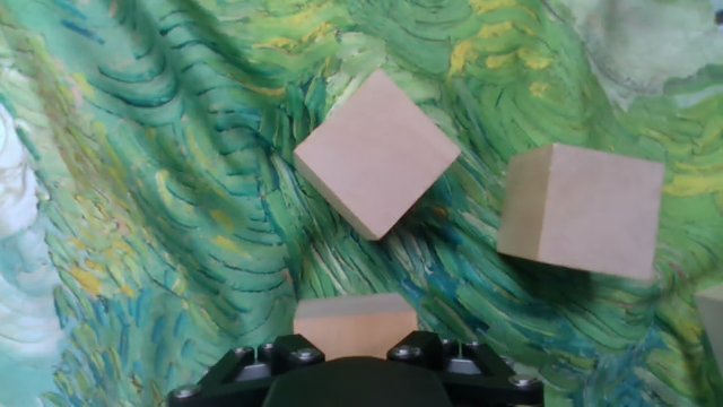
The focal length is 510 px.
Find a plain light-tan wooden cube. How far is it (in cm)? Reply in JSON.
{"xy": [581, 208], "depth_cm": 24.1}
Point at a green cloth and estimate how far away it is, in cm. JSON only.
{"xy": [166, 94], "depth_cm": 28.2}
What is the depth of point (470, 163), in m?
0.294
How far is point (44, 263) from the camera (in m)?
0.277
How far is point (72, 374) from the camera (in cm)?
27.6
